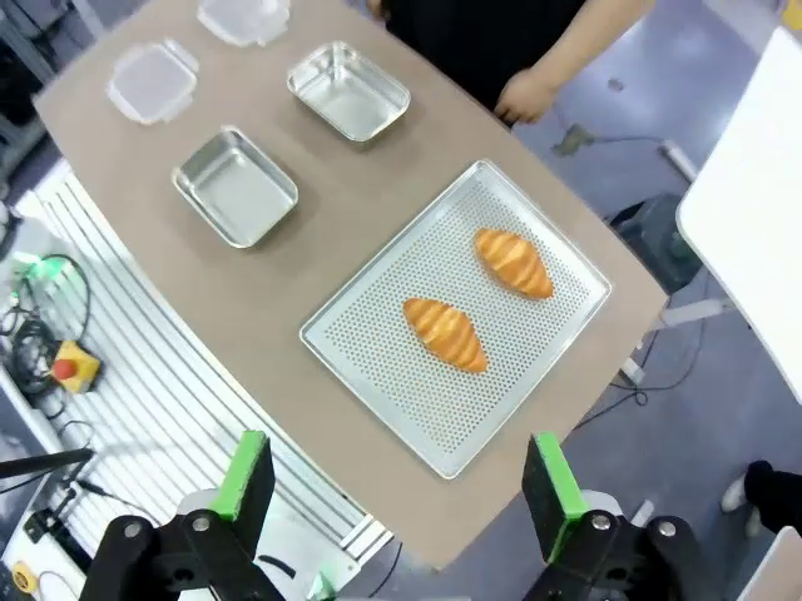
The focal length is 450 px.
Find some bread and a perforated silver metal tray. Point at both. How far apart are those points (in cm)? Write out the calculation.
Bread: at (444, 328), depth ~ 61.5 cm
Perforated silver metal tray: at (444, 410), depth ~ 64.4 cm
Gap in the image plane ~ 12.0 cm
Depth gap = 64.4 - 61.5 = 2.9 cm
Distance = sqrt(gap in the image plane**2 + depth gap**2) = sqrt(12.0**2 + 2.9**2) = 12.3 cm
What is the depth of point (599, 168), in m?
1.757
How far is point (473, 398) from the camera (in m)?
0.649
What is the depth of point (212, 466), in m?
0.726
